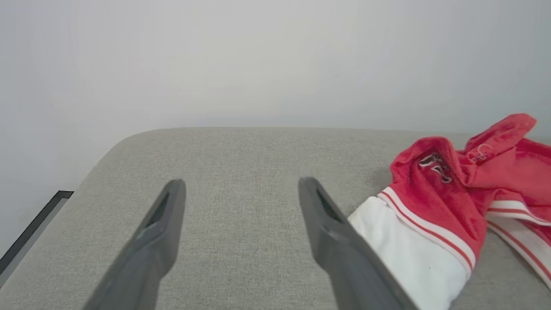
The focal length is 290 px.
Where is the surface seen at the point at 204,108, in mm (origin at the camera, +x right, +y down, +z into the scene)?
(-159, -104, 618)

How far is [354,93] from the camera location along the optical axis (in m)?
0.613

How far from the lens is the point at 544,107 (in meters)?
0.652

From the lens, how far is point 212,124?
25.17 inches

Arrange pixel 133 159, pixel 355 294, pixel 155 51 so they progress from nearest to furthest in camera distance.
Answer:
pixel 355 294 → pixel 133 159 → pixel 155 51

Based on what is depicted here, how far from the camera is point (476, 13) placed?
20.84 inches

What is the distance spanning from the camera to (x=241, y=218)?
31.4 centimetres

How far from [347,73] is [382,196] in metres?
0.350

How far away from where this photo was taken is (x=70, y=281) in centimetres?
25.8

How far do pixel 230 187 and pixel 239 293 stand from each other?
13.6 centimetres

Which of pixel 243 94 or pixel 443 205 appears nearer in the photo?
pixel 443 205

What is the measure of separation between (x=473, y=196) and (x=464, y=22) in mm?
411

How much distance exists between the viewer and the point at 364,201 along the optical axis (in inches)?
13.19

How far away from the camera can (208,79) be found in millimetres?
578

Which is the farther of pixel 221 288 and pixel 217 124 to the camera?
pixel 217 124

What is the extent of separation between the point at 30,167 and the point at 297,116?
719 millimetres

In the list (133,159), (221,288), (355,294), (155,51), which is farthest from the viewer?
(155,51)

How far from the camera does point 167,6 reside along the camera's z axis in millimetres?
490

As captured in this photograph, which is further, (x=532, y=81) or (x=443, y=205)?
(x=532, y=81)

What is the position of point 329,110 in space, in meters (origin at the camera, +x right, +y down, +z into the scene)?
(0.116, -0.096, 0.634)

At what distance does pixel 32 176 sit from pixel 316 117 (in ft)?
2.518

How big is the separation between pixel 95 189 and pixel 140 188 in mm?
69

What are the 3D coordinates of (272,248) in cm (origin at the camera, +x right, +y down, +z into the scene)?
(-0.4, 9.1, 28.4)
